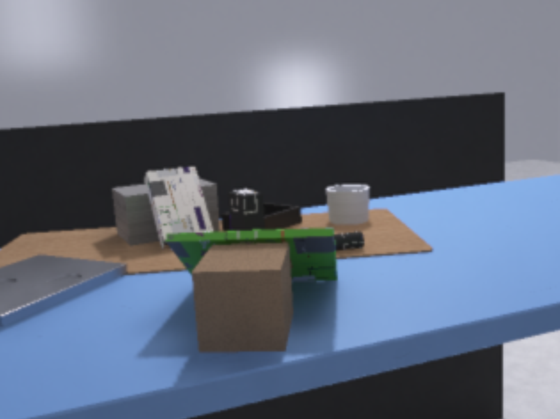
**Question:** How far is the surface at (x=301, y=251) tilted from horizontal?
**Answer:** 37°

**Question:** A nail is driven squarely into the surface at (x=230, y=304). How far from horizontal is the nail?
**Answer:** 0°

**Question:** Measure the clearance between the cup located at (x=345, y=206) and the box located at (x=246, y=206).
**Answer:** 12.7 cm

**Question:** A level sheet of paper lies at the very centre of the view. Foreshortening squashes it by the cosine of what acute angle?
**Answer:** 78°

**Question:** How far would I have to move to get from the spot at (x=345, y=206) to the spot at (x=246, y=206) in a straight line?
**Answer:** 16.5 cm

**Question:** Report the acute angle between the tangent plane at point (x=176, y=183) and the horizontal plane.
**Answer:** 55°

